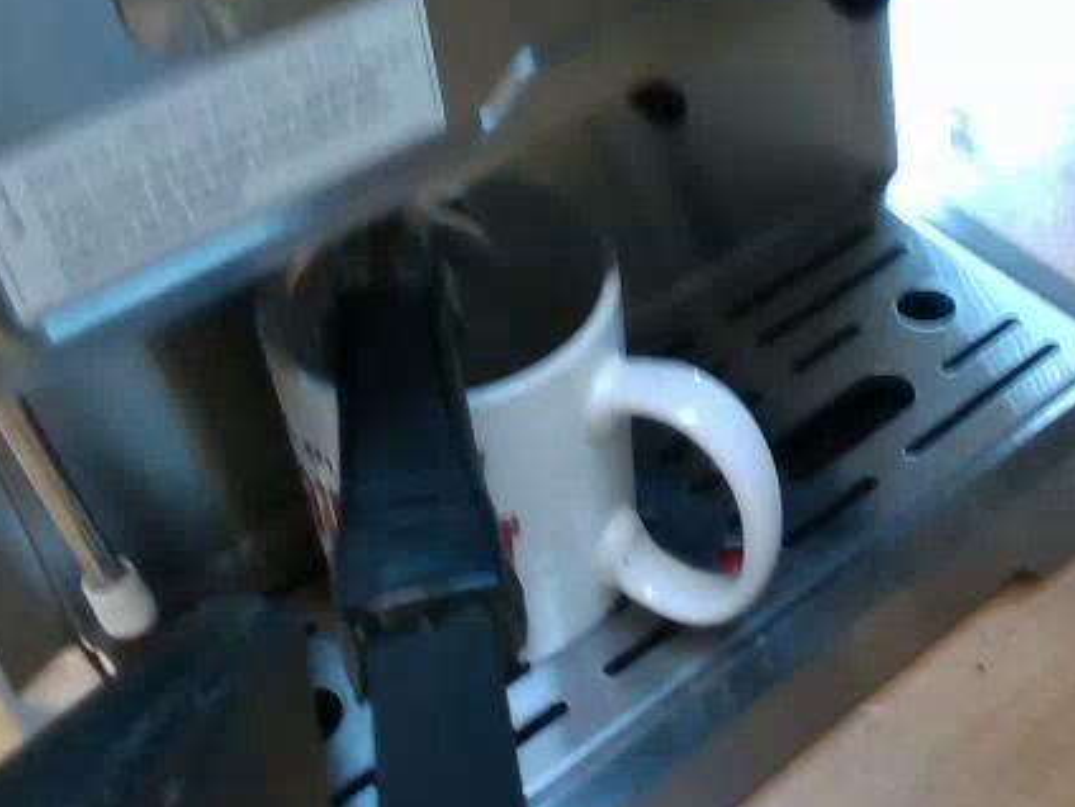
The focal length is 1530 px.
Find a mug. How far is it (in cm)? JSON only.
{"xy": [551, 376], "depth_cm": 32.9}
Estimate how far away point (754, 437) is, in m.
0.341
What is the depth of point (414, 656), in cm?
22.2
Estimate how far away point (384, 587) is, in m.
0.225
